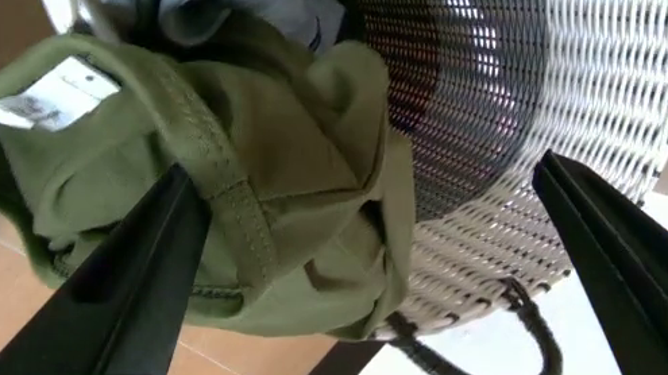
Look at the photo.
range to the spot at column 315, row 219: 15.1 cm
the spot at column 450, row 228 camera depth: 46.4 cm
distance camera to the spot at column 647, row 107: 41.9 cm
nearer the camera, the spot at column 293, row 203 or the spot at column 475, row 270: the spot at column 293, row 203
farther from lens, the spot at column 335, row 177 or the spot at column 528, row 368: the spot at column 528, row 368
